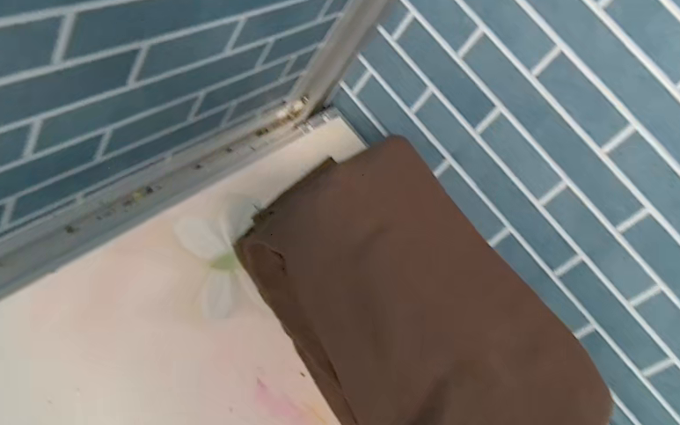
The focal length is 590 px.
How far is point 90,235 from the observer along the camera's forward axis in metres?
0.439

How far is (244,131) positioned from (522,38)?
283 mm

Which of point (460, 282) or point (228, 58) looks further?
point (460, 282)

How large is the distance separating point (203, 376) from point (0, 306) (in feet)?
0.434

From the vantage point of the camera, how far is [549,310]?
58.9 cm

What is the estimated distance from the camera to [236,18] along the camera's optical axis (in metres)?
0.430

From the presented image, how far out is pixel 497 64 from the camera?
1.789ft

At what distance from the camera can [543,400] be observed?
543 mm

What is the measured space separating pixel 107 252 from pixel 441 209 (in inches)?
11.61

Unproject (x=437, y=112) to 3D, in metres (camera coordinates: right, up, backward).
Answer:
(0.104, 0.099, -0.607)

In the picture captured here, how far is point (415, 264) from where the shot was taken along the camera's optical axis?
526 mm

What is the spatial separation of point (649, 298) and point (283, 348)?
1.143 feet

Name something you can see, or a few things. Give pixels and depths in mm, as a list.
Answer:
- trousers (422, 348): 490 mm

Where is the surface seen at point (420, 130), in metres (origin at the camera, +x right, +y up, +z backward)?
(0.088, 0.083, -0.629)

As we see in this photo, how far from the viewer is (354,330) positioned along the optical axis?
1.537 ft

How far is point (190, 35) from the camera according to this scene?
40.7 centimetres

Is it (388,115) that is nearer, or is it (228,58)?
(228,58)

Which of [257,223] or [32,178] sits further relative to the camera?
[257,223]
